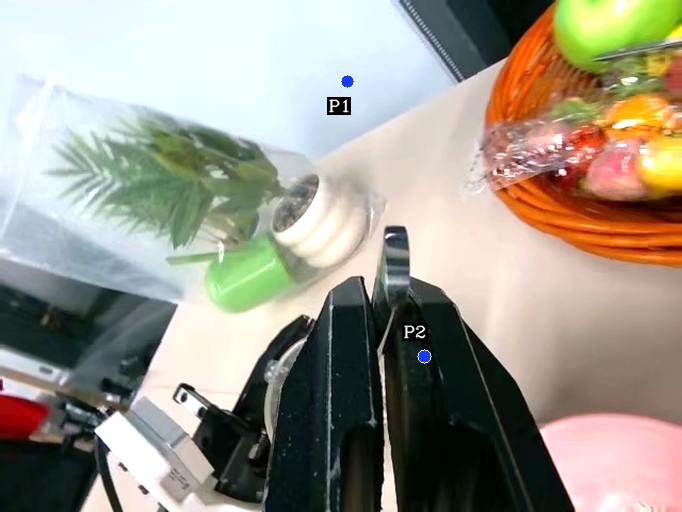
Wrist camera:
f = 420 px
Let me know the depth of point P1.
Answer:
703 millimeters
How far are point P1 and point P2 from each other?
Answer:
705 millimeters
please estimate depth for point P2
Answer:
70 millimeters
